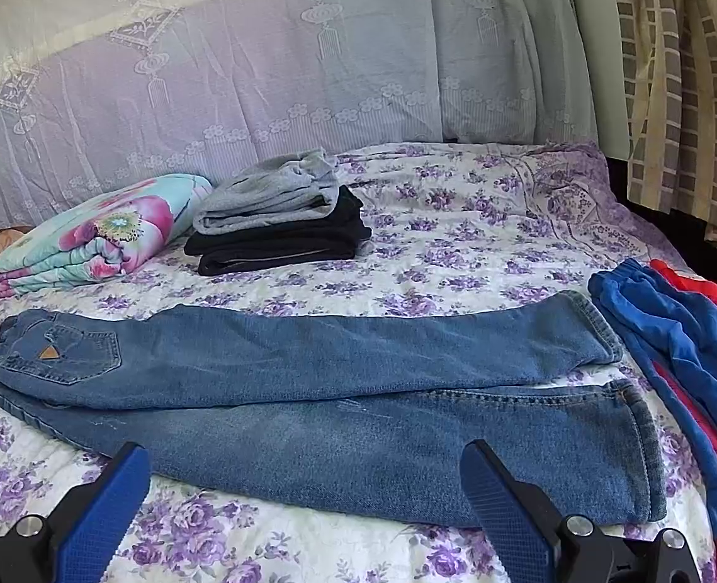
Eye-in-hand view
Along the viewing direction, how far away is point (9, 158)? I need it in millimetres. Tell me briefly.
In camera coordinates, point (9, 158) has a depth of 771 mm.
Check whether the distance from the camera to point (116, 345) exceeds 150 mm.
yes
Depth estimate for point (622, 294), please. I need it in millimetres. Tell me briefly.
Looking through the camera, point (622, 294) is about 400 mm away.
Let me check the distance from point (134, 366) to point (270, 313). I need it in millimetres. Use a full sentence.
The vector from point (134, 366) to point (270, 313) has a length of 169 mm.
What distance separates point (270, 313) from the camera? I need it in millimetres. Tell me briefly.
The camera depth at point (270, 313) is 438 mm.
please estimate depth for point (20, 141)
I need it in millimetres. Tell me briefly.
Measured from the camera, point (20, 141) is 760 mm away.
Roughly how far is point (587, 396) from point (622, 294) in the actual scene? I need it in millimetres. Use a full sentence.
The segment joining point (587, 396) and point (622, 294) has a length of 244 mm.
